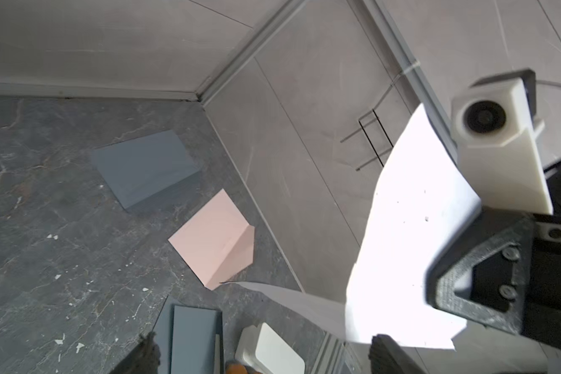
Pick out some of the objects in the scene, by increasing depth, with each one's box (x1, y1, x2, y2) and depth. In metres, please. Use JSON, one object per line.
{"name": "gray folded paper", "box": [91, 130, 200, 212], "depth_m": 0.571}
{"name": "pink folded paper", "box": [169, 190, 254, 290], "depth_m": 0.615}
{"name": "black wire rack", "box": [340, 77, 398, 171], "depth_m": 0.673}

